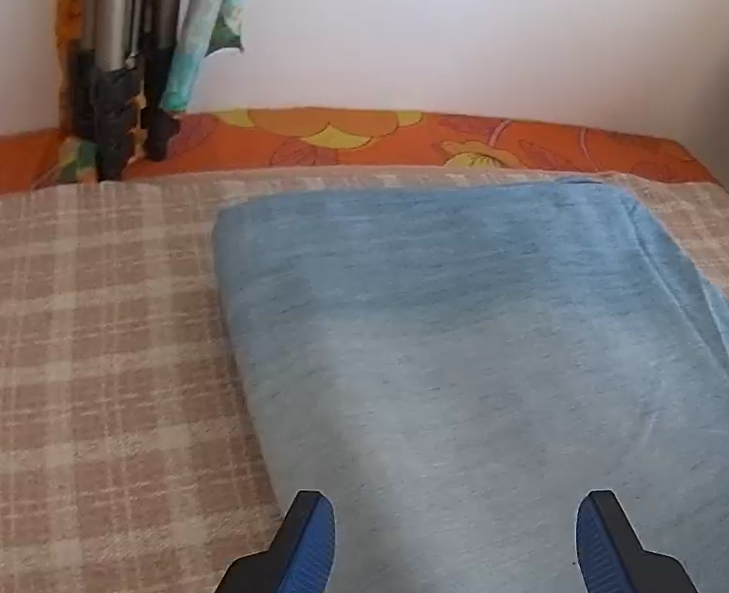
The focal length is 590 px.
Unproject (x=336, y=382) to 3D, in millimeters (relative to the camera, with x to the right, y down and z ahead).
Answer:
(-9, 28, 189)

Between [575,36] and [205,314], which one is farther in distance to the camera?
[575,36]

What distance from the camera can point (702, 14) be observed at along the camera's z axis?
388 millimetres

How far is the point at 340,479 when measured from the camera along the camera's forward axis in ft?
0.55

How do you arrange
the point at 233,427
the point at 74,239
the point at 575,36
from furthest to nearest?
1. the point at 575,36
2. the point at 74,239
3. the point at 233,427

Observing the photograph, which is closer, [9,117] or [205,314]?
[205,314]

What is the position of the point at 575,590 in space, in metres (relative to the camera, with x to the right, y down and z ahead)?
(0.060, 0.086, 0.147)

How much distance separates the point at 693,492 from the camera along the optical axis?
0.17m

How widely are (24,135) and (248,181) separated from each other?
0.17 metres

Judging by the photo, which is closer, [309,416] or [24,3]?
[309,416]

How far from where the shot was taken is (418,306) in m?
0.22

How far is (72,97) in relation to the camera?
281 millimetres

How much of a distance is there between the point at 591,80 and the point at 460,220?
0.26 meters

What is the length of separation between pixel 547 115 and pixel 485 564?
14.98 inches

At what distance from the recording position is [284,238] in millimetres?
224

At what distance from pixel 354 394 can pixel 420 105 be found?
27.5cm

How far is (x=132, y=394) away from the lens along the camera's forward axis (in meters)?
0.21

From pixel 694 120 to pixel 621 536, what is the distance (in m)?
0.52

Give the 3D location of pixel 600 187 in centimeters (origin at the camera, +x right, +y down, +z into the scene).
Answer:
(12.5, -6.1, 29.2)

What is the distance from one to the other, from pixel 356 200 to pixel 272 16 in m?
0.15

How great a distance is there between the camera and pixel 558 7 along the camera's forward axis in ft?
1.19

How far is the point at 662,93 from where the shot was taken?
1.478 feet

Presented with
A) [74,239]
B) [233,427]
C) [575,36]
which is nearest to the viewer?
[233,427]
